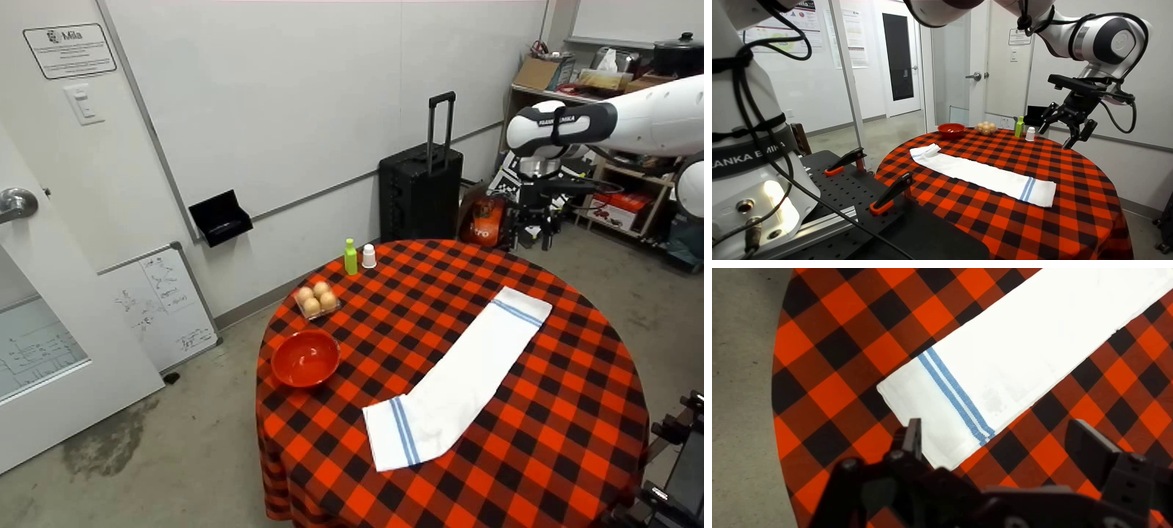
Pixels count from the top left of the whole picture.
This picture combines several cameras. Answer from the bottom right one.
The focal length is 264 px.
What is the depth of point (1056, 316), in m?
0.37
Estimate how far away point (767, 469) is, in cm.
96.5
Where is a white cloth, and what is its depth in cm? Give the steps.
Position in the image: (1029, 354)
Opposite edges: (1001, 298), (1062, 380)
Size in the image = sqrt((1062 - 1001)^2 + (380 - 298)^2) = 102 px
Real size: about 13.9 cm
Distance from the camera = focal length * real size / size in the image = 264 * 13.9 / 102 = 36.0 cm
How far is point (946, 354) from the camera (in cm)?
34.0
